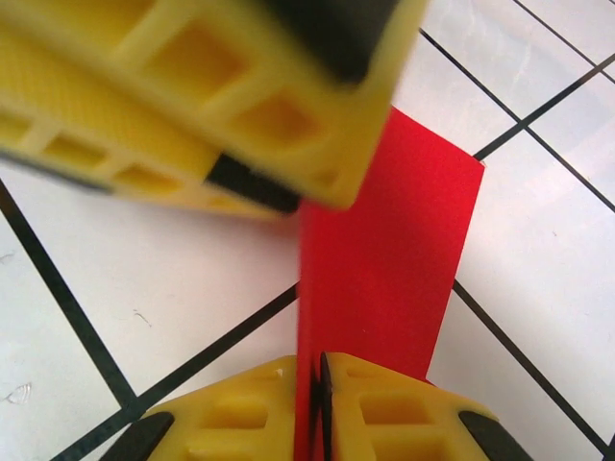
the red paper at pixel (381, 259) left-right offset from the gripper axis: 2.2 centimetres to the right.
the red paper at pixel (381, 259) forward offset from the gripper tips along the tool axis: 4.1 centimetres.
